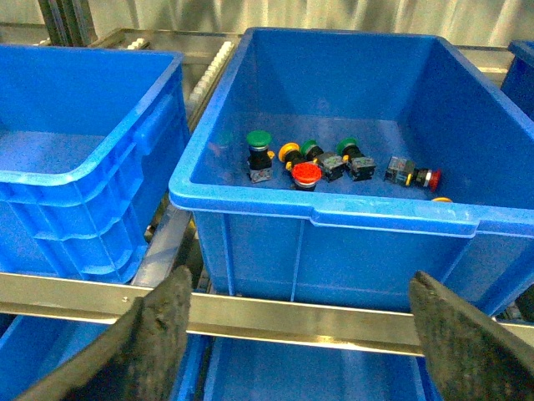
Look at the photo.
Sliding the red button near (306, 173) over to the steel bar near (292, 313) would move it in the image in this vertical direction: down.
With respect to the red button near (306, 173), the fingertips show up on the left side of the frame.
